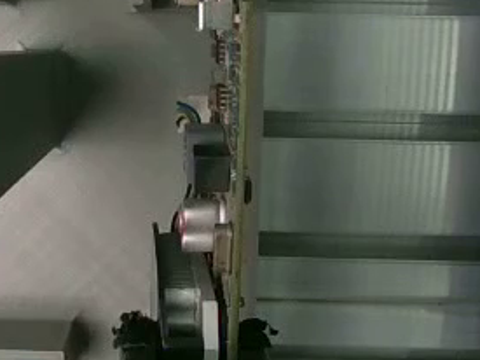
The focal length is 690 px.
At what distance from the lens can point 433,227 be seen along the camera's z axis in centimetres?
23.4

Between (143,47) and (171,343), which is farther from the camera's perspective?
(143,47)

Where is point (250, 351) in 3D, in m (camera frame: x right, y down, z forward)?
(0.002, 0.034, 0.139)

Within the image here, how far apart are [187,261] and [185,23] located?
0.087 meters

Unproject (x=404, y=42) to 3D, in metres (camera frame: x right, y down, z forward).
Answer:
(0.050, -0.043, 0.220)

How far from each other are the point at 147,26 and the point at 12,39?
0.042 meters

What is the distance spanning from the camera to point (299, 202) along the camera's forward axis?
229 millimetres

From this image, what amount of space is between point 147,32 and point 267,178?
0.201ft

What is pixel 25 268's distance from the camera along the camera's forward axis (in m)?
0.221

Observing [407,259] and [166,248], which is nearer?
[166,248]

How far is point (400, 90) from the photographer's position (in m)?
0.223

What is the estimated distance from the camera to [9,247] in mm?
219

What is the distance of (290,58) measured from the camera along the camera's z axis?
0.219 metres

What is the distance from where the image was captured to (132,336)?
0.459 feet

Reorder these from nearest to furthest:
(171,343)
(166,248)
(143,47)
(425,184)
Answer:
(171,343)
(166,248)
(143,47)
(425,184)

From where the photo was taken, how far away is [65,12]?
0.205m

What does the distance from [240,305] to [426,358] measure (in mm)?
129

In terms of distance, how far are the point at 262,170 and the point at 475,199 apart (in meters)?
0.068

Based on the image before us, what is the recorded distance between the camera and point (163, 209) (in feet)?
0.724

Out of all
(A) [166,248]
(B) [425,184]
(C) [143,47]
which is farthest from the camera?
(B) [425,184]

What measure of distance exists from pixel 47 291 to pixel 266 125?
0.294ft

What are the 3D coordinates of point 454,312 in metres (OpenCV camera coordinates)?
(0.069, 0.043, 0.240)
